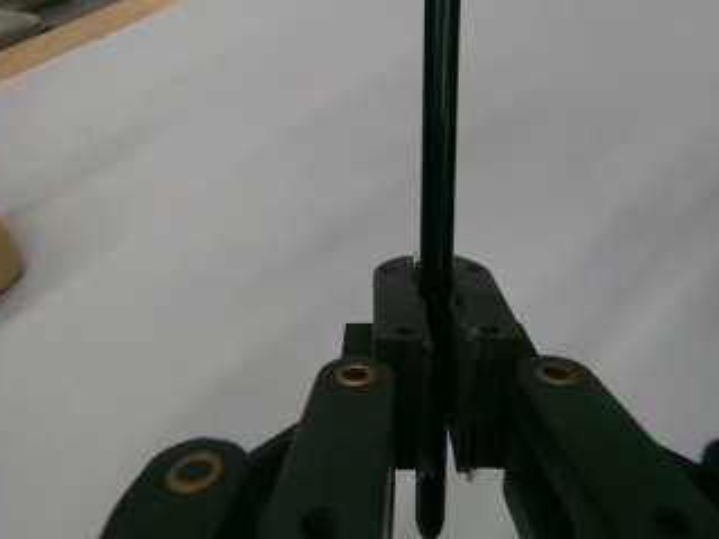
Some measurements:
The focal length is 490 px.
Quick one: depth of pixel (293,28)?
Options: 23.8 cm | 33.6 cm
33.6 cm

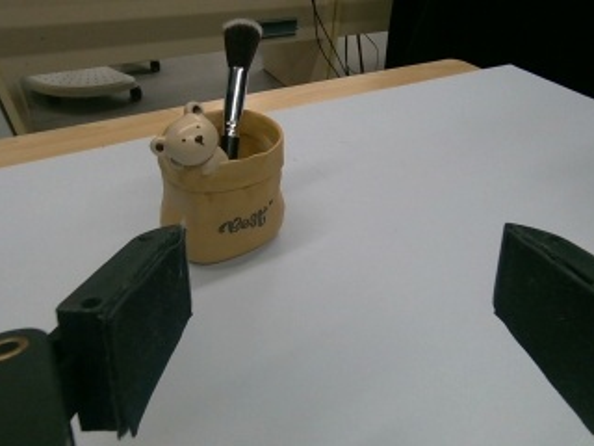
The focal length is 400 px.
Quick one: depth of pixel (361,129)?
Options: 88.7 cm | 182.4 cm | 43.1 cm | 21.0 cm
43.1 cm

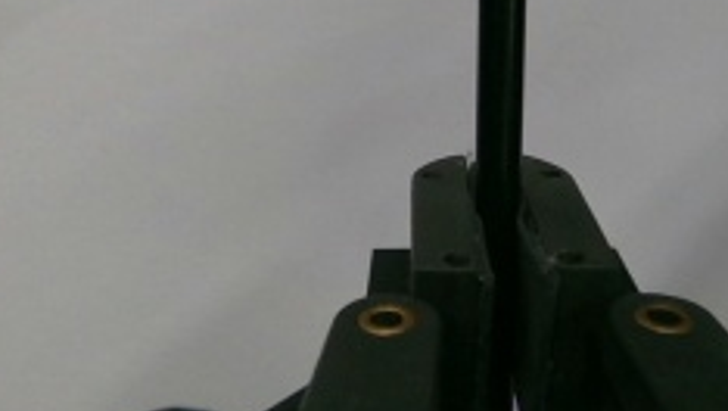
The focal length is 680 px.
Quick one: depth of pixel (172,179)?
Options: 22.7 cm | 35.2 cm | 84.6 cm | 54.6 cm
22.7 cm

